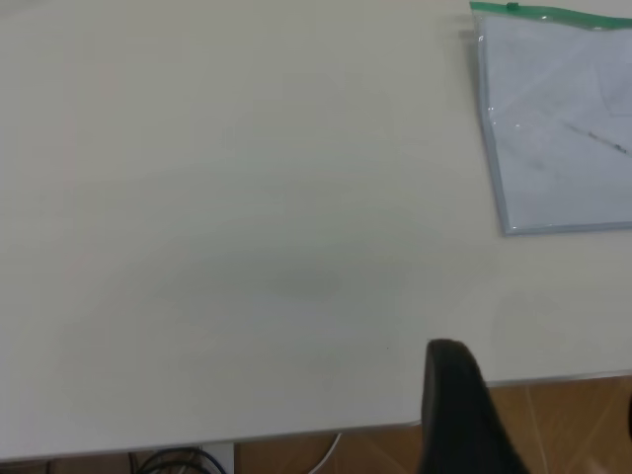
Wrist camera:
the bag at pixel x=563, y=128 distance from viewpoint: 0.546 m
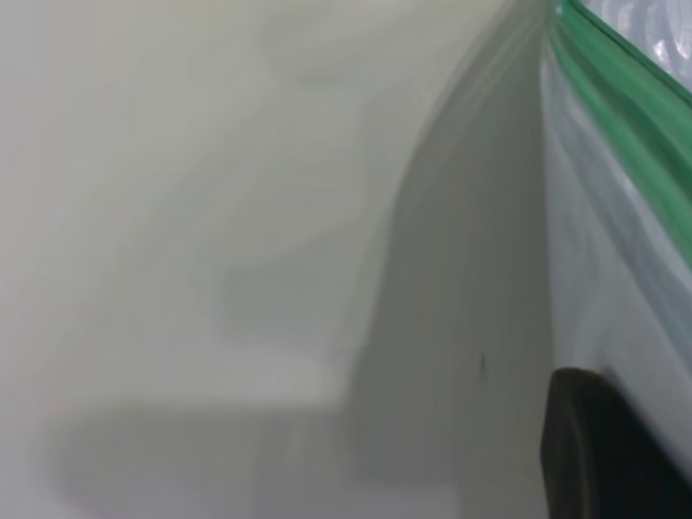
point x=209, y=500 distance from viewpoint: 0.199 m
